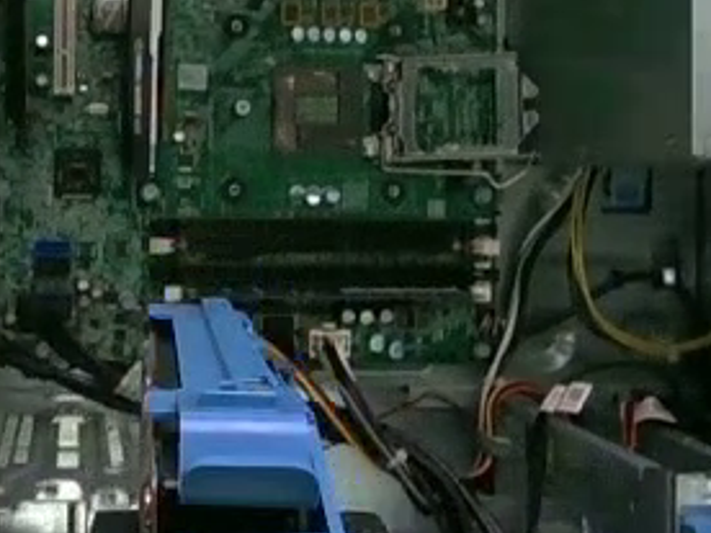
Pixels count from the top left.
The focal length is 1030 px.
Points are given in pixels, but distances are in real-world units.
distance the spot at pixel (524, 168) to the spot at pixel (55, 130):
22.5 centimeters
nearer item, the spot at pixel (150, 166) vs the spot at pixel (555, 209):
the spot at pixel (150, 166)
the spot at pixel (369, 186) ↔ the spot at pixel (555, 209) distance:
8.7 centimeters
